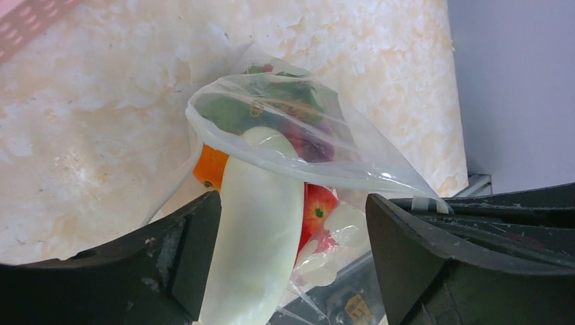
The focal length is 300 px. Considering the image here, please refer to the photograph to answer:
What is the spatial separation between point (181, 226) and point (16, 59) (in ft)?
0.717

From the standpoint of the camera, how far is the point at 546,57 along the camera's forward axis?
1.413ft

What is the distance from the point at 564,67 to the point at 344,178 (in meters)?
0.496

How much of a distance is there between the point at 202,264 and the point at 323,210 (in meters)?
0.124

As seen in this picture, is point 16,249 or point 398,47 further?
point 398,47

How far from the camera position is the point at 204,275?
12.5 centimetres

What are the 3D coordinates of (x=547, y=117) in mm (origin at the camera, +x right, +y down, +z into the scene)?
(404, -70, 452)

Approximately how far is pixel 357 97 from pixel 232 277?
11.17 inches

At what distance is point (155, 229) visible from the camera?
0.096 meters

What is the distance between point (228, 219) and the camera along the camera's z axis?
0.180 m

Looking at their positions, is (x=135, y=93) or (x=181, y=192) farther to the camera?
(x=181, y=192)

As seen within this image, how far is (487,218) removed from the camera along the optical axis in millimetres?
124

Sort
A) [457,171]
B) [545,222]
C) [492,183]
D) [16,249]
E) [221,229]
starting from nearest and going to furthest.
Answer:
[545,222], [221,229], [16,249], [457,171], [492,183]

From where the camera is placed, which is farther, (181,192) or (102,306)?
(181,192)

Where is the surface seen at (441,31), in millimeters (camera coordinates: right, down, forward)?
(243, -205, 460)

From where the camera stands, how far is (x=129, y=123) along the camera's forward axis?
254 mm

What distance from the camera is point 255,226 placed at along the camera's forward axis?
7.08 inches

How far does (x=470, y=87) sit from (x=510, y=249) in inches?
20.26

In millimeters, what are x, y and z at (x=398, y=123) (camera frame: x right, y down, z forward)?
(159, -56, 424)

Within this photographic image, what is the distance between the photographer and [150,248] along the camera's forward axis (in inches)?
3.19

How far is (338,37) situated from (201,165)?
23.2cm

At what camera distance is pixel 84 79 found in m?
0.236

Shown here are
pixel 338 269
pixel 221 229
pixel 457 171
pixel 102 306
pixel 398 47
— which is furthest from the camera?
pixel 457 171
